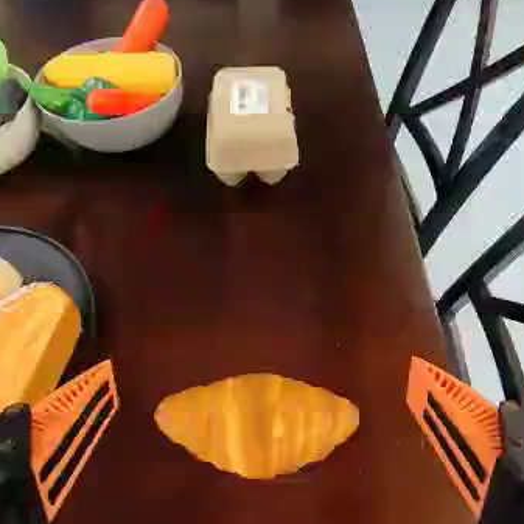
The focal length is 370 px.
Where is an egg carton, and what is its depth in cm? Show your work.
Pixel: (251, 125)
Edge pixels: (206, 126), (294, 126)
Apparent size = 294 - 206 = 88 px
Actual size ≈ 9.1 cm
Depth = focal length * actual size / apparent size = 370 * 9.1 / 88 = 38.3 cm
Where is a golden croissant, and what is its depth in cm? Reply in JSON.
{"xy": [257, 423], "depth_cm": 24.5}
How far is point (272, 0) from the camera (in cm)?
66.6
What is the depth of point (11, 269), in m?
0.331
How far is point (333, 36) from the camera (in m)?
0.599
